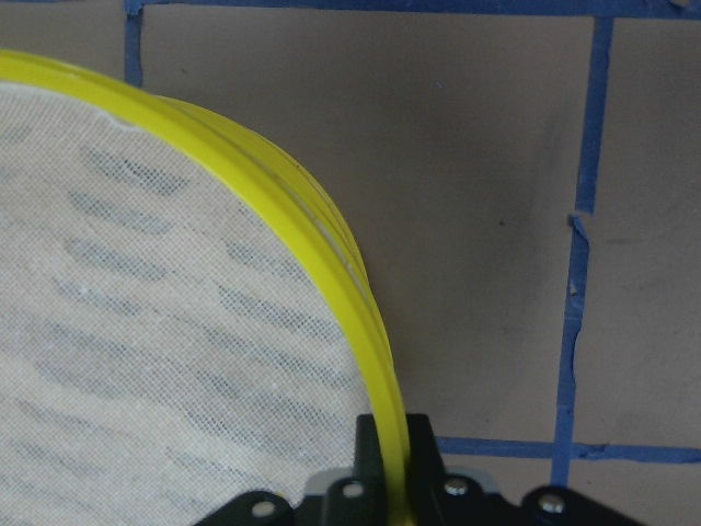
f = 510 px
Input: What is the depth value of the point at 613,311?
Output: 27.1 cm
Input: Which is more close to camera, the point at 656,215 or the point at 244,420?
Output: the point at 244,420
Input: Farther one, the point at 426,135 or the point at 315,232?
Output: the point at 426,135
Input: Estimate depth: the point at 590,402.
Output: 27.7 cm
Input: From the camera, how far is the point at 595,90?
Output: 25.6 cm
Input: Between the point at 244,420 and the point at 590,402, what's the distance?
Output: 20.0 cm
